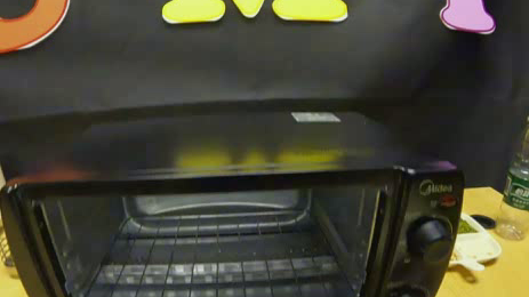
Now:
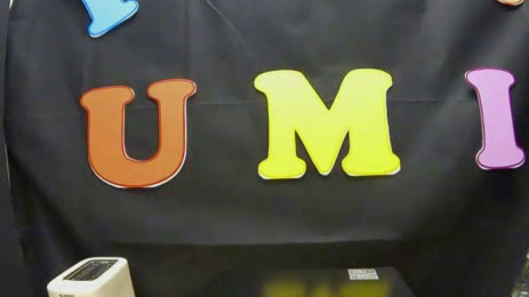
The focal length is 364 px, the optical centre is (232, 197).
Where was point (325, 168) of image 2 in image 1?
[250, 9]
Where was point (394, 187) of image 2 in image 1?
[341, 39]
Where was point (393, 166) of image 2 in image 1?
[338, 11]
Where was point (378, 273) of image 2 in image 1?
[338, 116]
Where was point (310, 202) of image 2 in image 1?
[232, 52]
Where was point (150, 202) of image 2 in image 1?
[26, 68]
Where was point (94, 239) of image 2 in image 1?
out of view
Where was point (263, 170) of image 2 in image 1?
[169, 13]
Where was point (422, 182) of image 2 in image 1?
[375, 35]
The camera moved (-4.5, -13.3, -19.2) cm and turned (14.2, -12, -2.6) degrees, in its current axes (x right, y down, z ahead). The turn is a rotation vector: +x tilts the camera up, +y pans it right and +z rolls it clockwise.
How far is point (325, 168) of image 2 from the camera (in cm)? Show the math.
Same point in image 1: (250, 9)
Lens distortion: too large to triangulate
Depth by eye: about 79.8 cm
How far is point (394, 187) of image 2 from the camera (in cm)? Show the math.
Same point in image 1: (341, 39)
Lens distortion: too large to triangulate
Depth by eye: about 76.3 cm
